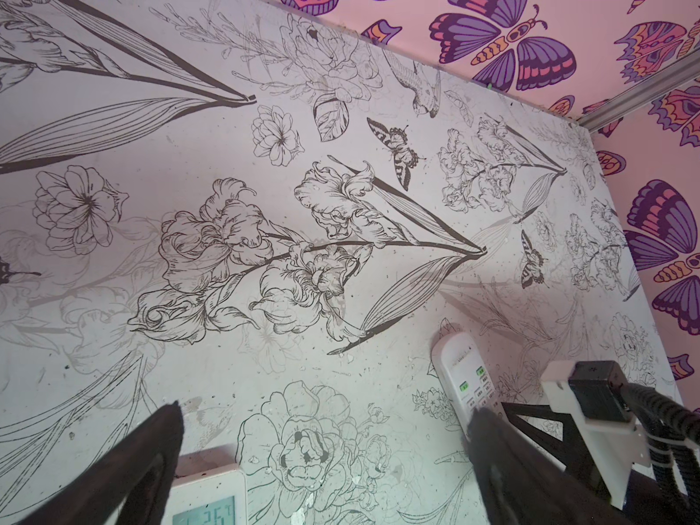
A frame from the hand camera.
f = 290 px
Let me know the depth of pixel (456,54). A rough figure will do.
Depth: 501 mm.
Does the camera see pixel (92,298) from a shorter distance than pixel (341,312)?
Yep
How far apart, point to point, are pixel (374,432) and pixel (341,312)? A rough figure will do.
~105 mm
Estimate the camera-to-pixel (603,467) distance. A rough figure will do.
Around 248 mm.
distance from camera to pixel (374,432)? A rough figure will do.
About 275 mm.
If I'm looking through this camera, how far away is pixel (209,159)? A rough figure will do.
I'd say 254 mm.
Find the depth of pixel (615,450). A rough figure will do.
Estimated at 245 mm.
